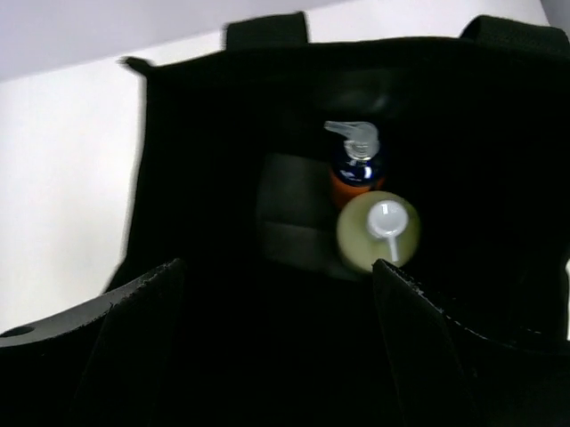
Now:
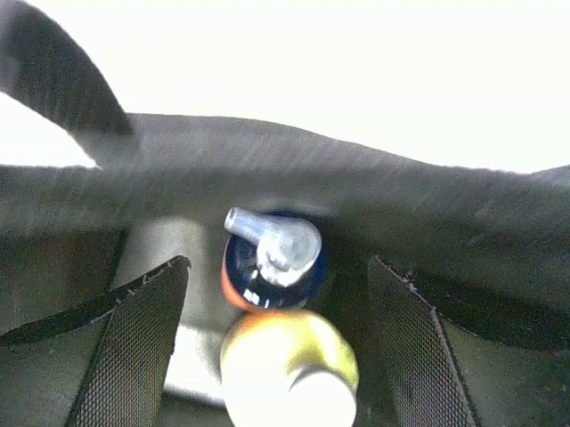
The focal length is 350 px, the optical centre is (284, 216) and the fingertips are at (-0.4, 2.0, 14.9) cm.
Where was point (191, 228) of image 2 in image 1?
[307, 167]
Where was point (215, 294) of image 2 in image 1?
[327, 207]
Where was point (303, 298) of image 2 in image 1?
[379, 172]
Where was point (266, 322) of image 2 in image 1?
[360, 195]
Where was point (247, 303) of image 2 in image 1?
[346, 184]
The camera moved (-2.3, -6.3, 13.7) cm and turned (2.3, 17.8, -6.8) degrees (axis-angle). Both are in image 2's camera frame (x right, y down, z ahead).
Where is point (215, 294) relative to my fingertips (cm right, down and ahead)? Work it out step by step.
Same point in image 1: (327, 207)
Lens distortion: small
With the camera's turn undone = (327, 207) rotated by (-2.3, -17.8, 6.8) degrees = (217, 220)
Disparity in y = 220 - 294 = -74 px
Pixels from centre = 220 - 216 = 4 px
Depth = (focal length · move down - pixels from centre · move ahead) / disparity = (350 · (-6.3) - 4 · 13.7) / (-74) = (-2205 - 54.8) / (-74) = -2259.8 / (-74) = 30.5 cm
Right of the camera = (x - centre x) · depth / focal length = (215 - 284) · 30.5 / 350 = -6.0 cm
Down from the camera = (y - centre y) · depth / focal length = (294 - 216) · 30.5 / 350 = 6.8 cm
From the fingertips = (right, down, depth) - fingertips = (-6.0, 6.8, 30.5) - (-0.4, 2.0, 14.9) = (-5.6, 4.8, 15.6) cm
Is that point where the fingertips would close? no
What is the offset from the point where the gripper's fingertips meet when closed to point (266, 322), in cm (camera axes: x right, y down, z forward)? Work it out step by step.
Same point in image 1: (360, 195)
Lens distortion: small
With the camera's turn undone = (360, 195) rotated by (-2.3, -17.8, 6.8) degrees = (251, 212)
Disparity in y = 212 - 322 = -110 px
Pixels from centre = 212 - 216 = -4 px
Depth = (focal length · move down - pixels from centre · move ahead) / disparity = (350 · (-6.3) - (-4) · 13.7) / (-110) = (-2205 - (-54.8)) / (-110) = -2150.2 / (-110) = 19.5 cm
Right of the camera = (x - centre x) · depth / focal length = (266 - 284) · 19.5 / 350 = -1.0 cm
Down from the camera = (y - centre y) · depth / focal length = (322 - 216) · 19.5 / 350 = 5.9 cm
From the fingertips = (right, down, depth) - fingertips = (-1.0, 5.9, 19.5) - (-0.4, 2.0, 14.9) = (-0.6, 3.9, 4.6) cm
Is that point where the fingertips would close? no
